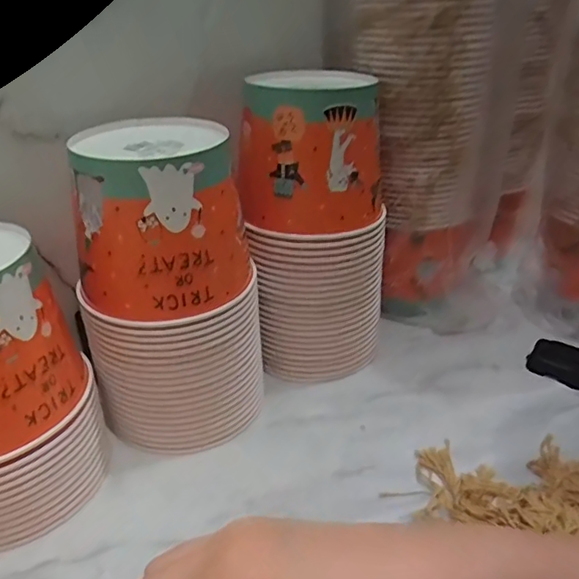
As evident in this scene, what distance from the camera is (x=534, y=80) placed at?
698 mm

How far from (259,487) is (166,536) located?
0.090 metres

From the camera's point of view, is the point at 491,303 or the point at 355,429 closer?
the point at 355,429

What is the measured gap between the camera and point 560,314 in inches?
25.95

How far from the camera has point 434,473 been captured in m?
0.491

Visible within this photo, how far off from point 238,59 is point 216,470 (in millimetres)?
416

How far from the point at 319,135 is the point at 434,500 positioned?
333mm

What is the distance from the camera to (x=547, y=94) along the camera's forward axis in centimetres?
69.6

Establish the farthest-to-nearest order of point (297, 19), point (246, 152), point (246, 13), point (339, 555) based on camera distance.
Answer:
point (297, 19) → point (246, 13) → point (246, 152) → point (339, 555)

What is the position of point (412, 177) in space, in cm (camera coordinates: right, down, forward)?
(14.0, -12.7, 62.1)

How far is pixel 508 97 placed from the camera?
625 mm

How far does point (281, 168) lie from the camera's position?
510 millimetres

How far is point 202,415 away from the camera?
0.511m

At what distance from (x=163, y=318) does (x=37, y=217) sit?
169mm

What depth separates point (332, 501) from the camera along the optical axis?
47.3 centimetres

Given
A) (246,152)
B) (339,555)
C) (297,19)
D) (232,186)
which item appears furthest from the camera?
(297,19)

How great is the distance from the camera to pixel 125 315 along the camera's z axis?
0.456 m

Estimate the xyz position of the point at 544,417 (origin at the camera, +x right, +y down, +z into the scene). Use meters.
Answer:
(0.265, 0.132, 0.568)

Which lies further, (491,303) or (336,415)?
(491,303)

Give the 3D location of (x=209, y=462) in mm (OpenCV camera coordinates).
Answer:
(-75, 163, 516)

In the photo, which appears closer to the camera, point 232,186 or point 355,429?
point 232,186

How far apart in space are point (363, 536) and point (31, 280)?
0.301 meters

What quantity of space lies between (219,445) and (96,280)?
0.649 feet
